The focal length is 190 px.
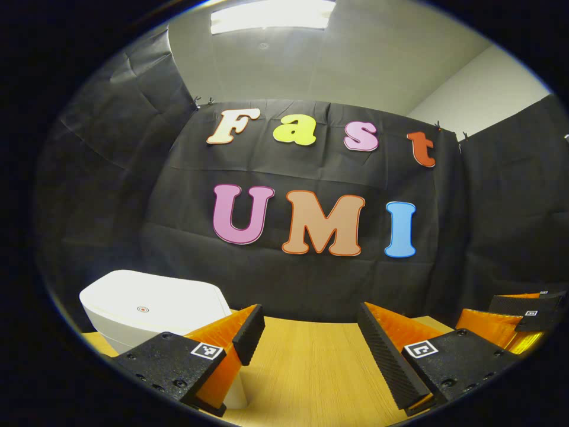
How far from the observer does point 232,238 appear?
767 millimetres

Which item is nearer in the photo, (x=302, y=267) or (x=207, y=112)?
(x=302, y=267)

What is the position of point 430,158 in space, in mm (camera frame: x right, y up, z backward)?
(766, 345, -743)

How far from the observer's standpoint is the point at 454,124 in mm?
991

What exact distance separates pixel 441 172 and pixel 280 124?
913mm

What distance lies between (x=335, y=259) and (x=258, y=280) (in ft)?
1.070

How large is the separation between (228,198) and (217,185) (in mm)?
100

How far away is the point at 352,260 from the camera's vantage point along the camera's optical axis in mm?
692

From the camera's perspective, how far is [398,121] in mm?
829

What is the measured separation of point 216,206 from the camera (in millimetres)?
808

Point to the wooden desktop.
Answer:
(312, 367)

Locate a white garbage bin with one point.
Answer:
[152, 309]

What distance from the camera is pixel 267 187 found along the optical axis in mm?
801

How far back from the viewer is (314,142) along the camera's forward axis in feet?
2.769

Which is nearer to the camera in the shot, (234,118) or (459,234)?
(459,234)

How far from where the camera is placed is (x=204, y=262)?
758 mm

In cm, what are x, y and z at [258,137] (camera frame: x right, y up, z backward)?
(-14.6, 43.9, -88.4)

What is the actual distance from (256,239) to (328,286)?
364 millimetres

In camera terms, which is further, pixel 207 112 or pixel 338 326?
pixel 207 112
